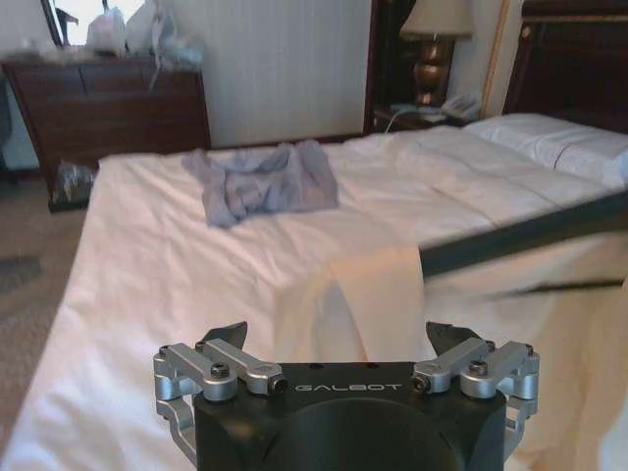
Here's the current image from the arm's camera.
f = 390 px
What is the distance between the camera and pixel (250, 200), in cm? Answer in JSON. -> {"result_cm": 106.7}
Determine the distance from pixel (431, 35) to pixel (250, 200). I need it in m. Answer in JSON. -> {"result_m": 1.891}
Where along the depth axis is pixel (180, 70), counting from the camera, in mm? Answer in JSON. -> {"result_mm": 2654}
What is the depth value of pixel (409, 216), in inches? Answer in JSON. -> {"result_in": 43.5}
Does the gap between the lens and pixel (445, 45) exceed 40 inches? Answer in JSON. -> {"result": true}
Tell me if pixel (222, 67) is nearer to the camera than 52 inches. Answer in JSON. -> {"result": false}
